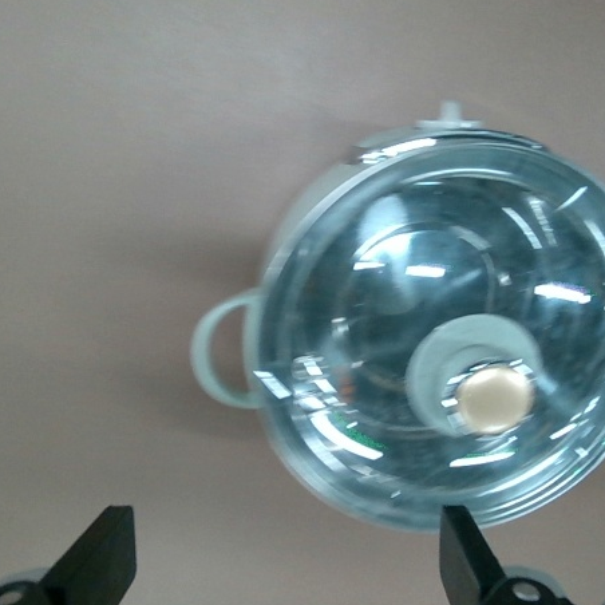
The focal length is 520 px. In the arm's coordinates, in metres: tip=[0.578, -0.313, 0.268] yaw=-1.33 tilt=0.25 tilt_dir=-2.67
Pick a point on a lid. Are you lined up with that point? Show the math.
Lid: at (455, 340)
Where the gripper would land: (288, 344)
Gap right in the picture ≈ 0.086 m
Gap up in the picture ≈ 0.016 m
Picture right, in the arm's axes = (cos(yaw), sin(yaw)) = (cos(-1.33), sin(-1.33)) = (0.238, -0.971)
Picture up, in the arm's axes = (-sin(yaw), cos(yaw)) = (0.971, 0.238)
Move = gap right × picture right + gap up × picture up = 0.086 × (0.238, -0.971) + 0.016 × (0.971, 0.238) = (0.036, -0.080) m
Target = tip + move = (0.578, -0.313) + (0.036, -0.080) = (0.614, -0.393) m
Length of the move = √(0.036² + (-0.080)²) = 0.088 m
Lined up (within 0.02 m)? 0.088 ≥ 0.02, so no
